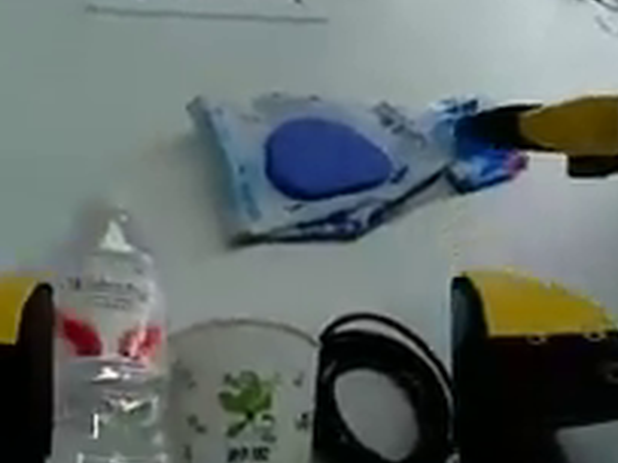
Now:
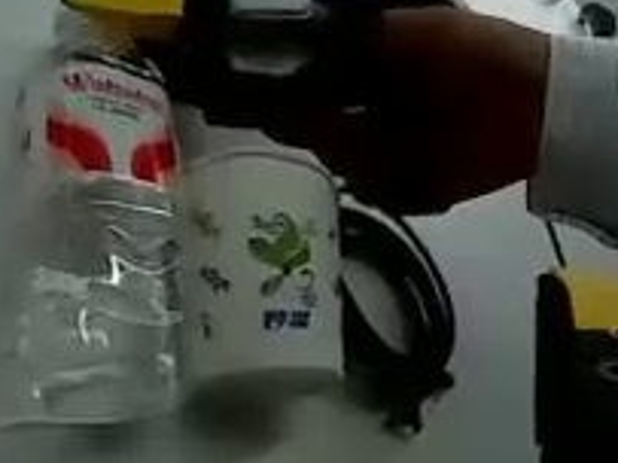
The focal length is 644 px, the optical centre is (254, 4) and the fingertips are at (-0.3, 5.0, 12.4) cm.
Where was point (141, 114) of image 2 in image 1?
[130, 304]
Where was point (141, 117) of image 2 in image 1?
[129, 307]
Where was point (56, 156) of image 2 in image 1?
[63, 339]
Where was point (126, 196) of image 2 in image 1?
[116, 369]
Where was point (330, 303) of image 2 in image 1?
[291, 438]
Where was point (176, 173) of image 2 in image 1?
[160, 345]
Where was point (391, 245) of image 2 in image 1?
[394, 351]
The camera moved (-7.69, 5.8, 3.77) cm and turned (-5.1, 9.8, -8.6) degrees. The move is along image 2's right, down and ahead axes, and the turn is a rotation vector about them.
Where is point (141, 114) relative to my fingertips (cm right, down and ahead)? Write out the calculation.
Match in image 1: (130, 304)
Lens distortion: too large to triangulate
Depth ~ 21.2 cm
Right of the camera = (x - centre x) * depth / focal length = (141 - 254) * 21.2 / 644 = -3.7 cm
Down from the camera = (y - centre y) * depth / focal length = (114 - 4) * 21.2 / 644 = 3.6 cm
From the fingertips = (right, down, depth) - fingertips = (-3.7, 3.6, 21.2) - (-0.3, 5.0, 12.4) = (-3.4, -1.4, 8.8) cm
Between the fingers? no
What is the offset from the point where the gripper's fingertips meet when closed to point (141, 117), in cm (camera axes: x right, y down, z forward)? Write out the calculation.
Match in image 1: (129, 307)
Lens distortion: too large to triangulate
Depth ~ 21.1 cm
Right of the camera = (x - centre x) * depth / focal length = (141 - 254) * 21.1 / 644 = -3.7 cm
Down from the camera = (y - centre y) * depth / focal length = (117 - 4) * 21.1 / 644 = 3.7 cm
From the fingertips = (right, down, depth) - fingertips = (-3.7, 3.7, 21.1) - (-0.3, 5.0, 12.4) = (-3.4, -1.3, 8.7) cm
Between the fingers? no
